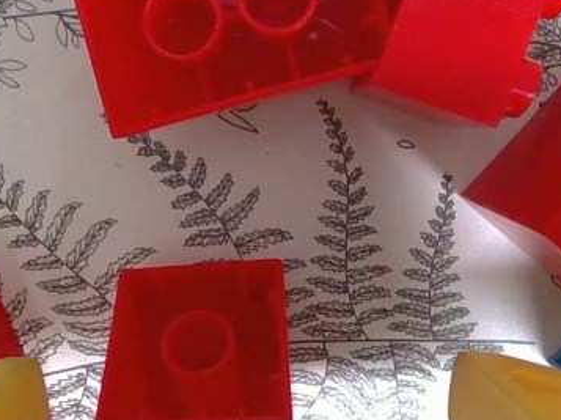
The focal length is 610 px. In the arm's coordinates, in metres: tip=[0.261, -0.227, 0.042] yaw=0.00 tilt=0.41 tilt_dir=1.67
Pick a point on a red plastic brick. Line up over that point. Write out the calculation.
Red plastic brick: at (194, 405)
Spot straight below the gripper: (249, 367)
Offset right in the image ≈ -0.008 m
Offset up in the image ≈ -0.005 m
Image right, in the arm's axes = (cos(yaw), sin(yaw)) = (cos(0.00), sin(0.00)) = (1.000, 0.000)
Image up, in the arm's axes = (-sin(yaw), cos(yaw)) = (0.000, 1.000)
Move = offset right × image right + offset up × image up = -0.008 × (1.000, 0.000) + (-0.005) × (0.000, 1.000) = (-0.008, -0.005) m
Target = tip + move = (0.261, -0.227) + (-0.008, -0.005) = (0.253, -0.232) m
Distance to move = √((-0.008)² + (-0.005)²) = 0.009 m
Lined up before moving (within 0.02 m)? 0.009 < 0.02, so yes
